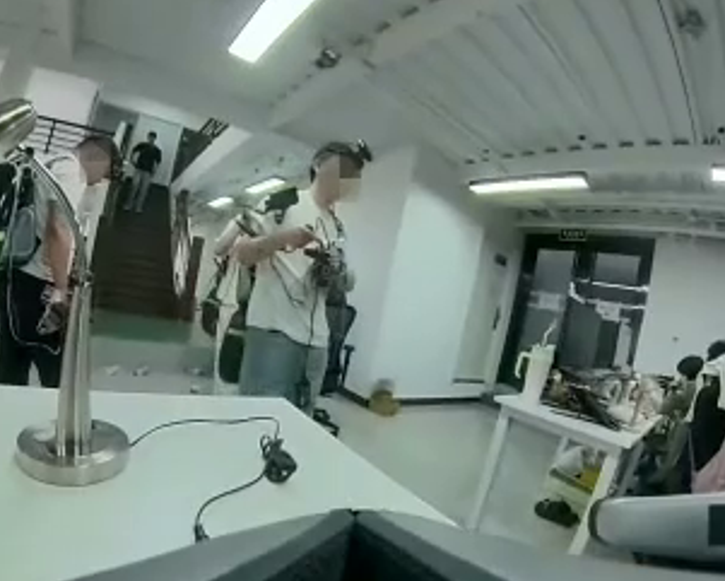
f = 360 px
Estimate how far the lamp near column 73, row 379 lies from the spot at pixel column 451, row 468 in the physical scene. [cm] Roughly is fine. 266
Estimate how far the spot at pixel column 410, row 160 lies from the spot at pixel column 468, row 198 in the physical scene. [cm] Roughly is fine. 98
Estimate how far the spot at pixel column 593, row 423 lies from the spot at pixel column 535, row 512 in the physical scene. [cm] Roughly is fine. 103
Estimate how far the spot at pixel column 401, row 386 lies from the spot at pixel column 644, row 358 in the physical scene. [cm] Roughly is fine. 298
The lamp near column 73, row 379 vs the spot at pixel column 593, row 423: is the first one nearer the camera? Yep.
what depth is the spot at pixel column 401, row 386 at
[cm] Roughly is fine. 386
